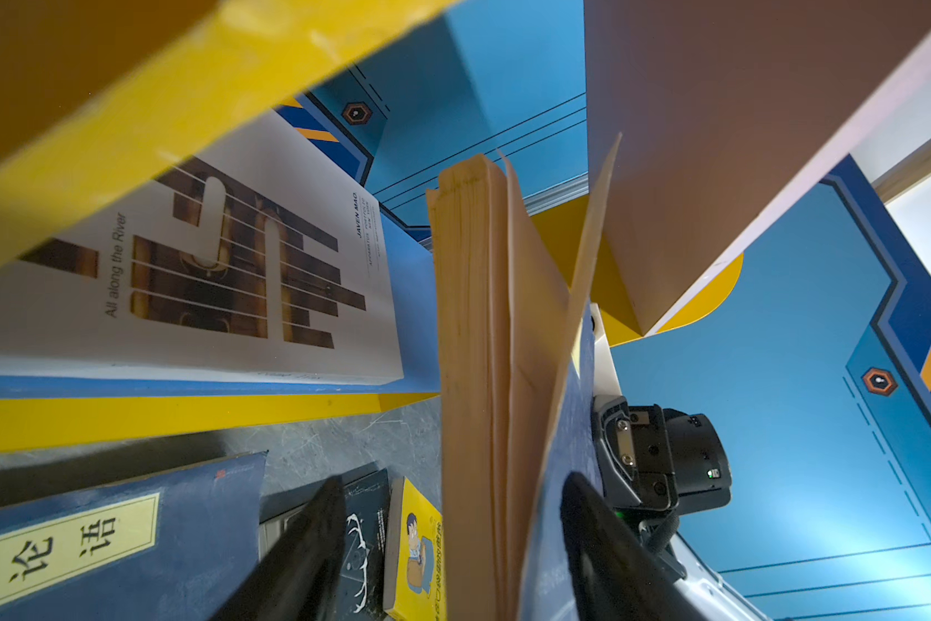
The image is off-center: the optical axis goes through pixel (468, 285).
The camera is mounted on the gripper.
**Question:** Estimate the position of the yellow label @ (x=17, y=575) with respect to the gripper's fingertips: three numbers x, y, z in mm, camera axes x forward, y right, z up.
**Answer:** (95, -222, -89)

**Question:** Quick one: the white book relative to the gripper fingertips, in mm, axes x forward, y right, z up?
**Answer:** (93, -115, 53)

